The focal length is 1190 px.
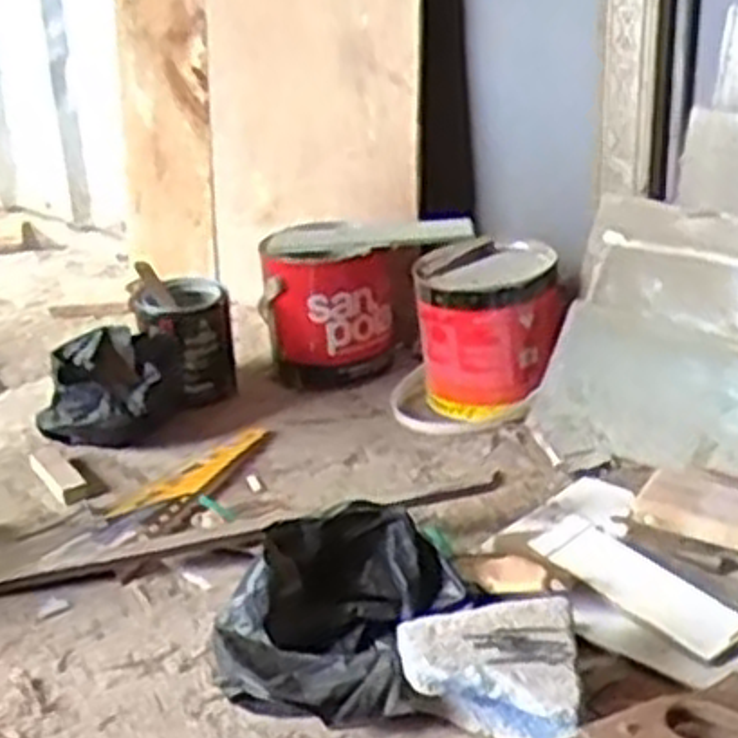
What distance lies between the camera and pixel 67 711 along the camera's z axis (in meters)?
0.875

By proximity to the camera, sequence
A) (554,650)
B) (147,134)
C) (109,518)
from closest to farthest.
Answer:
1. (554,650)
2. (109,518)
3. (147,134)

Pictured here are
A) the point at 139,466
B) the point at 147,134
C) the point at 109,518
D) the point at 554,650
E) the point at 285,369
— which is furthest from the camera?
the point at 147,134

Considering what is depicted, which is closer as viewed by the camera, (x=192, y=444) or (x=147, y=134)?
(x=192, y=444)

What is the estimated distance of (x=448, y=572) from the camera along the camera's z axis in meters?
0.924

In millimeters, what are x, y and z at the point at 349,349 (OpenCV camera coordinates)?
(-23, -23, 1398)

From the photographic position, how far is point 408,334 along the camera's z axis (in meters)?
1.447

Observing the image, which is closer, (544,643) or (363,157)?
(544,643)

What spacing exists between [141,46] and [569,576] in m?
1.206

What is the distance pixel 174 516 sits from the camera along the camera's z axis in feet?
3.622

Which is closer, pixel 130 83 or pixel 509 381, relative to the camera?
pixel 509 381

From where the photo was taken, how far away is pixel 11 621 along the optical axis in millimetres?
973

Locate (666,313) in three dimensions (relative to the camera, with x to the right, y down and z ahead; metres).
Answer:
(0.301, -0.056, 1.215)

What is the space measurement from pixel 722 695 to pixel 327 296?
0.750 metres

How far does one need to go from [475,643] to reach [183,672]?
0.247 m

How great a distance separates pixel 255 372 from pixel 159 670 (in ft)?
1.870

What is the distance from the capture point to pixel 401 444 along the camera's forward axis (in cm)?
124.3

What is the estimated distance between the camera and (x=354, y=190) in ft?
4.881

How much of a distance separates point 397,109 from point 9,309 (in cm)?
72.1

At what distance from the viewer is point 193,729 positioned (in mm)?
854

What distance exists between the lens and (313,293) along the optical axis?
1377mm

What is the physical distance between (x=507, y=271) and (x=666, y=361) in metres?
0.198

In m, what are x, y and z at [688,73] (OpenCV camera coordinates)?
(0.332, -0.307, 1.257)
